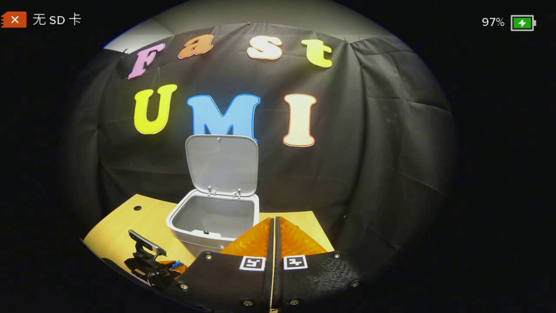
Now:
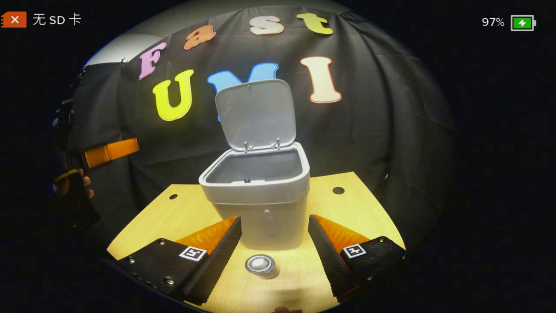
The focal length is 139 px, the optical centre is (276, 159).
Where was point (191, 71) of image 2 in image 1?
[174, 86]
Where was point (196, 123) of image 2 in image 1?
[167, 143]
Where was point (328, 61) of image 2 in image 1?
[313, 100]
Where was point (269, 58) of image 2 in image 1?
[254, 89]
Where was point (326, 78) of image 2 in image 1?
[305, 119]
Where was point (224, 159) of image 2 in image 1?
[188, 200]
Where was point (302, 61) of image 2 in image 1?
[286, 97]
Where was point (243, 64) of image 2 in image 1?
[226, 90]
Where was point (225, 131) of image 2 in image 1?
[191, 172]
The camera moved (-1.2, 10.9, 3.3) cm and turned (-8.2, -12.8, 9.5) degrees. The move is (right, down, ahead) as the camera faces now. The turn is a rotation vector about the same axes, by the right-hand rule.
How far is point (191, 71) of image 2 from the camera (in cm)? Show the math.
Same point in image 1: (174, 86)
Lens distortion: too large to triangulate
Depth ≈ 47.2 cm
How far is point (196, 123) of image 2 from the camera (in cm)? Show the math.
Same point in image 1: (167, 143)
Lens distortion: too large to triangulate
Depth ≈ 60.7 cm
